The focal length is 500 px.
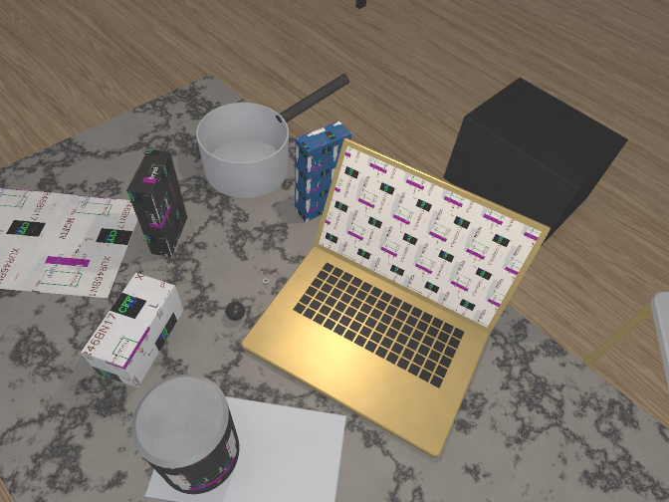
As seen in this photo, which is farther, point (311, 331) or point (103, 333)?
point (311, 331)

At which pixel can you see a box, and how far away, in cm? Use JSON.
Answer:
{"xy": [133, 330], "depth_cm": 71.3}

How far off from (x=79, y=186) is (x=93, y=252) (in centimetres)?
16.4

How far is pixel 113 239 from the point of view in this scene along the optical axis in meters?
0.90

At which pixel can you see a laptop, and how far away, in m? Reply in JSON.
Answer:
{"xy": [396, 295], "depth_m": 0.853}

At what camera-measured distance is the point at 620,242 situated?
199.8 centimetres

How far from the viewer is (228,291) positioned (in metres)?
0.85

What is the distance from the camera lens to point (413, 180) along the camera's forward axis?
771mm

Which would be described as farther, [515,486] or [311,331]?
[311,331]

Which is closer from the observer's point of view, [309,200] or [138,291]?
[138,291]

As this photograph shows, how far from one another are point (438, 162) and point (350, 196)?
1.47 meters

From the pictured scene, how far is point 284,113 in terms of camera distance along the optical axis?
98.2cm

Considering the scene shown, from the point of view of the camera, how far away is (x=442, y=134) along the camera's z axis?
2308mm

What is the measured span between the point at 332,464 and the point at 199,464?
0.15 metres

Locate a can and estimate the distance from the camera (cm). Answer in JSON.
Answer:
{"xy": [187, 433], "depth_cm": 39.1}

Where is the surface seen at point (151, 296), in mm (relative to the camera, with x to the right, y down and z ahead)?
(-269, 67, 746)

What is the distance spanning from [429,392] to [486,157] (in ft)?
4.46

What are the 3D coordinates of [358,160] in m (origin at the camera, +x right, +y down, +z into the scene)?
(0.039, -0.144, 0.797)

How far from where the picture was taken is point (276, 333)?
797 millimetres

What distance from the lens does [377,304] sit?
83.9 cm
